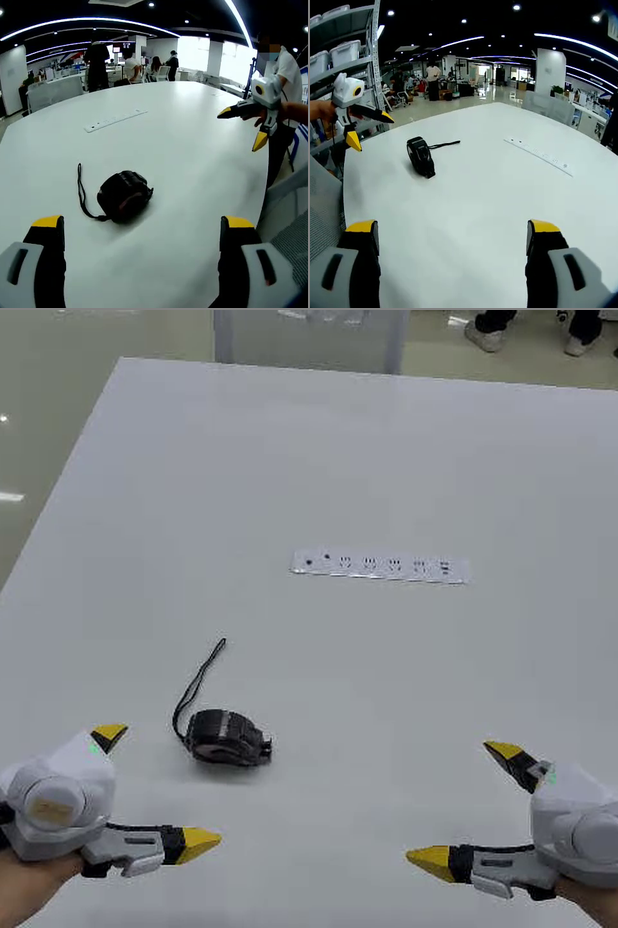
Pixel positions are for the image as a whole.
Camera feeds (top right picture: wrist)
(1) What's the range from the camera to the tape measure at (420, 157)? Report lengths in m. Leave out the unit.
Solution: 0.317
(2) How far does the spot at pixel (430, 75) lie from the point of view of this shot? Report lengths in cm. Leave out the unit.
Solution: 402.8
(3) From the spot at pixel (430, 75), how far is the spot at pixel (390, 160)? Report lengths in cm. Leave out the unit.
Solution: 462.2
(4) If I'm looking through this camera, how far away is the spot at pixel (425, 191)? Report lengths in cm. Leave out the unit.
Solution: 30.0
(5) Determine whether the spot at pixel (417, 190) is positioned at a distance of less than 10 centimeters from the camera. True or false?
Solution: false
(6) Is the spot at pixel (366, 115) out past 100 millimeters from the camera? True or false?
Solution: true
